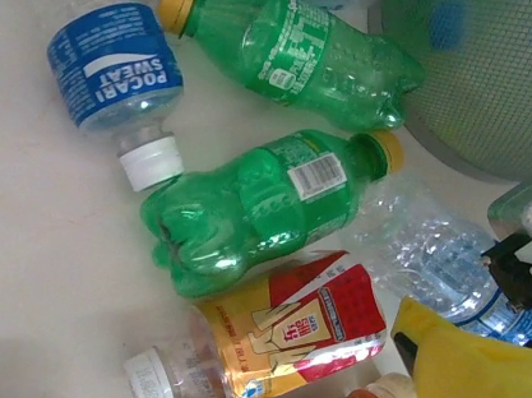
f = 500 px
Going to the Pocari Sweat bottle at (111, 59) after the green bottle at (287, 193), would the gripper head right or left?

Left

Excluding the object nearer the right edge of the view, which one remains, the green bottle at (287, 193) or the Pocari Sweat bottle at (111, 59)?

The Pocari Sweat bottle

